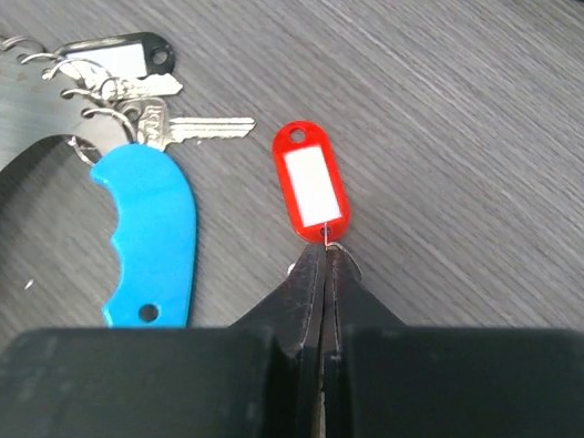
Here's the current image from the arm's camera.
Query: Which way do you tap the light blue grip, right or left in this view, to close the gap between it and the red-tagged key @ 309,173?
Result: right
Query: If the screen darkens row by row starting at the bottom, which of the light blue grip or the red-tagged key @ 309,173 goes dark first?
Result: the light blue grip
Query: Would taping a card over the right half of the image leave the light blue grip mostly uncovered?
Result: yes
